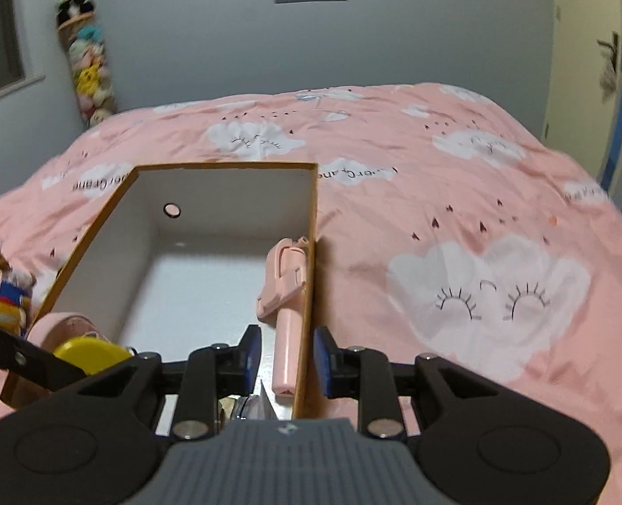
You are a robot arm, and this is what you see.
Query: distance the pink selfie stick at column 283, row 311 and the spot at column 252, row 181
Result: About 5.9 in apart.
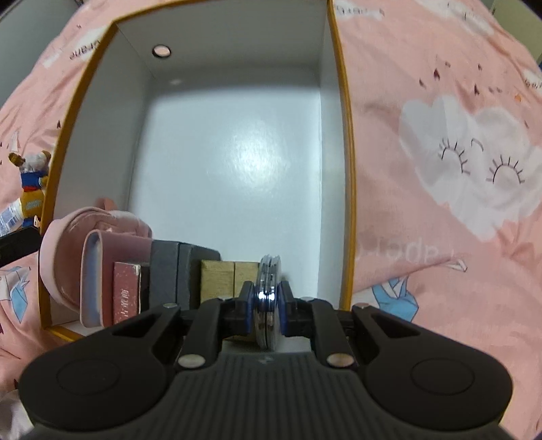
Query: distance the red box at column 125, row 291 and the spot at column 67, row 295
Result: About 2.1 in apart.
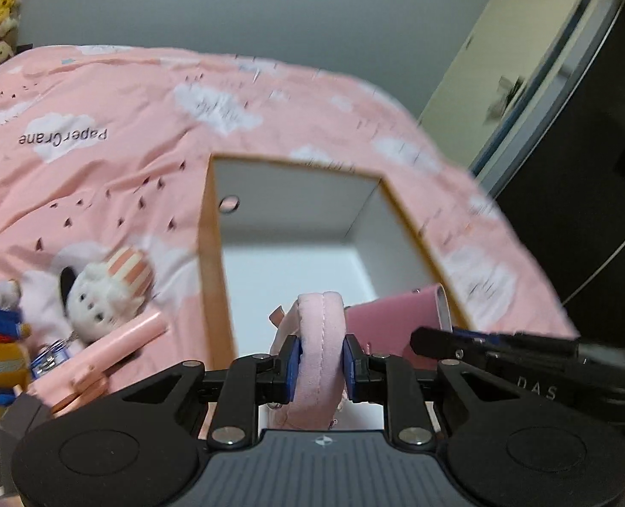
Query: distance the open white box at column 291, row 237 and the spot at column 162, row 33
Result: About 71.0 in apart.
